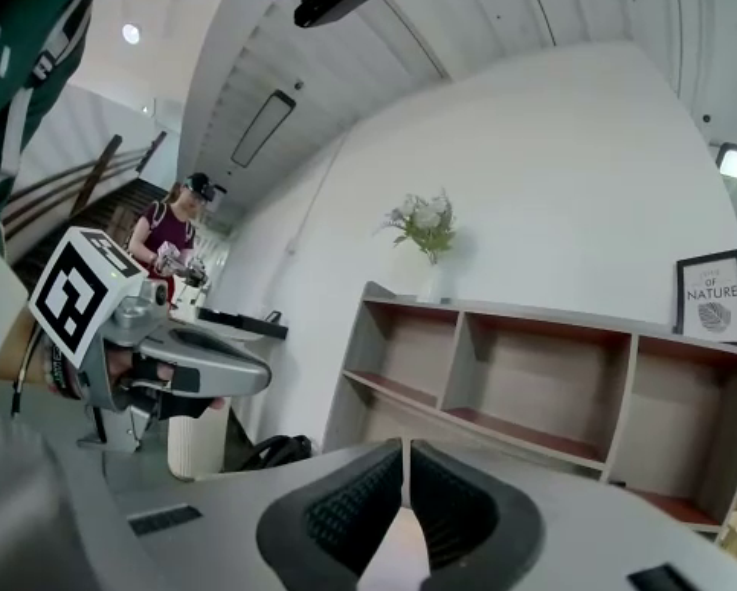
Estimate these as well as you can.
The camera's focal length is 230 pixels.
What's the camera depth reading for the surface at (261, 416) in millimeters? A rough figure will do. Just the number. 1205
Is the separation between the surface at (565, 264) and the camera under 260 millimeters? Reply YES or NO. NO.
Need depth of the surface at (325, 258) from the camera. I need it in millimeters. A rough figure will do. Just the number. 1253
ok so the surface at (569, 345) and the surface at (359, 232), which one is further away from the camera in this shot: surface at (359, 232)
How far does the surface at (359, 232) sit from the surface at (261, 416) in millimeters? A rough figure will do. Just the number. 1151
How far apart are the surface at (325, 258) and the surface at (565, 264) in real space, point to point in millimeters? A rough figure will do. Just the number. 1077
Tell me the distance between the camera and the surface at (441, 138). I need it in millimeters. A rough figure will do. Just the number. 967
